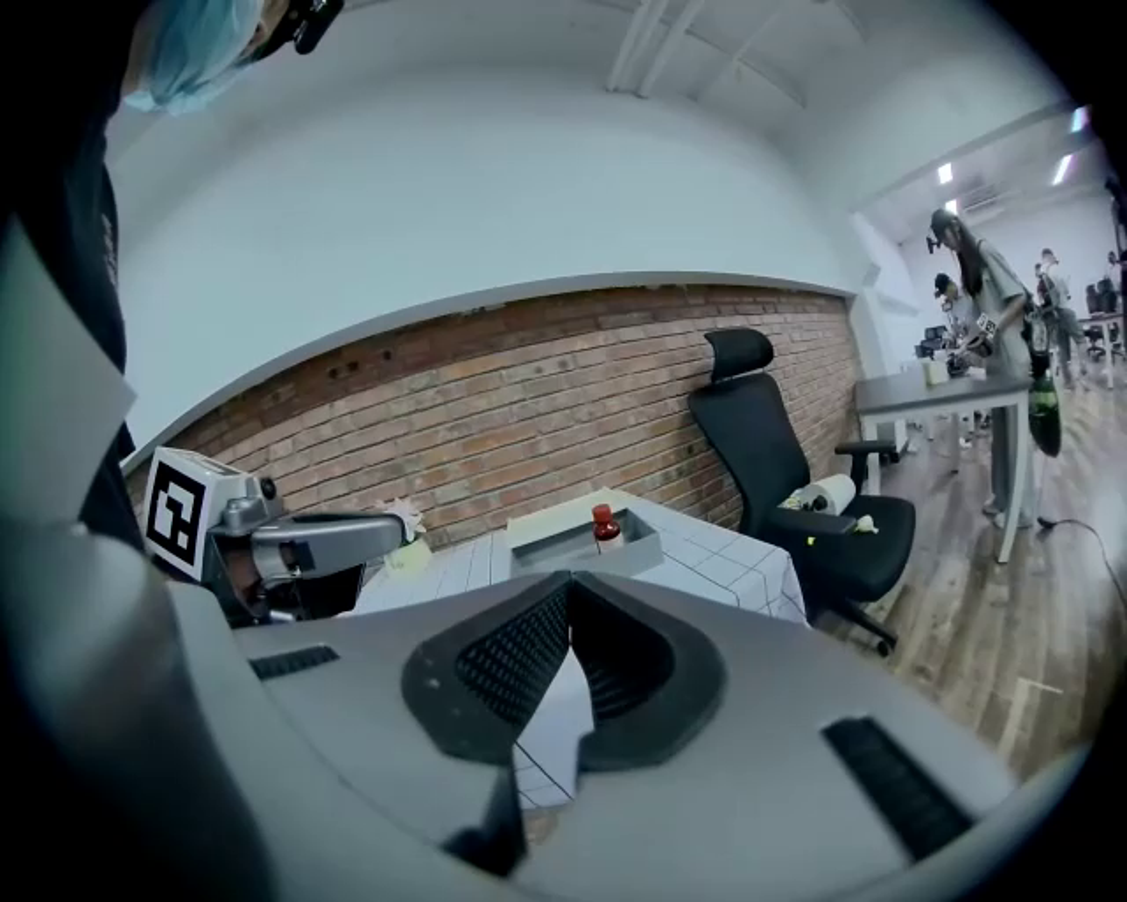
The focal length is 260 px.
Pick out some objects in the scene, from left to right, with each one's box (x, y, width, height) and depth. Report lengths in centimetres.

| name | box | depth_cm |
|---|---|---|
| gray table | [345, 490, 462, 319] | 36.6 |
| gray tray | [511, 507, 153, 69] | 51.2 |
| red bottle | [592, 504, 33, 49] | 41.4 |

